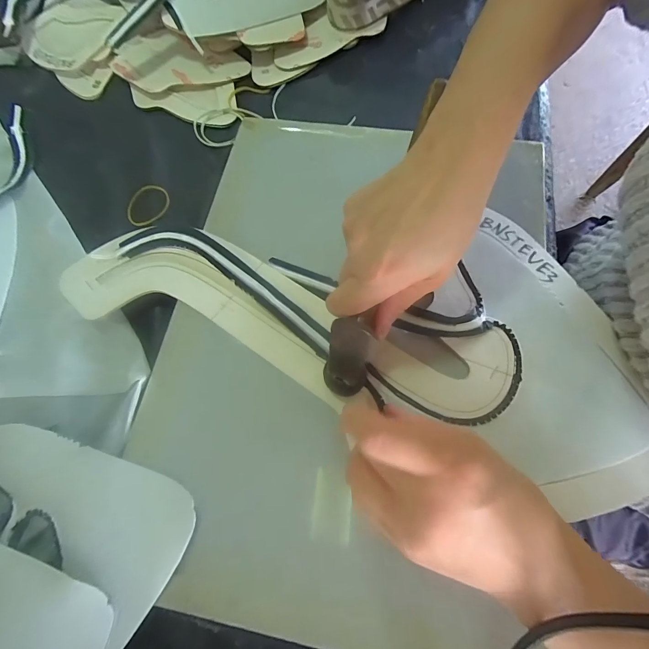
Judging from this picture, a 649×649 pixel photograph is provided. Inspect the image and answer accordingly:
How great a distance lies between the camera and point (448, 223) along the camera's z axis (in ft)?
0.643

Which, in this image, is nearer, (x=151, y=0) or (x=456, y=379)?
(x=456, y=379)

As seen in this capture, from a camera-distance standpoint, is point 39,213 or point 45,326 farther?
point 39,213

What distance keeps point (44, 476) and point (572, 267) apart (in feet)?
1.635

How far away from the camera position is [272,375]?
26.0 centimetres

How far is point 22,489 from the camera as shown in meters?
0.249

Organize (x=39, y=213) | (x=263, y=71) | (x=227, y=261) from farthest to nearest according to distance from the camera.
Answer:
(x=263, y=71) > (x=39, y=213) > (x=227, y=261)

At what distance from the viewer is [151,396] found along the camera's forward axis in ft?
0.836

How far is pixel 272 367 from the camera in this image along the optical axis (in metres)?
0.262

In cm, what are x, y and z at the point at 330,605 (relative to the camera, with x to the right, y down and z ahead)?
(0.3, 16.6, 20.5)

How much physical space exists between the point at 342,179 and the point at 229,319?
0.635 ft

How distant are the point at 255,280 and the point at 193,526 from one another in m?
0.176

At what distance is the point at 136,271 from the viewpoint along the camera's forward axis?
29.6 centimetres

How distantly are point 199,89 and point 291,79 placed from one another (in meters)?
0.103

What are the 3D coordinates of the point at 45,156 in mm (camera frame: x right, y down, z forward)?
(-291, -176, 364)

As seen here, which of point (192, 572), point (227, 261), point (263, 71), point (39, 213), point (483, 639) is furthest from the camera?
point (263, 71)

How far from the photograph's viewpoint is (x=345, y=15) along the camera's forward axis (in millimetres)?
388

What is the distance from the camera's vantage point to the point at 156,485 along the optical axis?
23.6 centimetres

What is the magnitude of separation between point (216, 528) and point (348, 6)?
0.513 m

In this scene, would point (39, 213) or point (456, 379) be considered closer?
point (456, 379)

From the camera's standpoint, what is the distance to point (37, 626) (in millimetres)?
210

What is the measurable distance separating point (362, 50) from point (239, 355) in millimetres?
383

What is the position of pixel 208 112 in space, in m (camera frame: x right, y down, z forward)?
(-0.125, -0.228, 0.374)
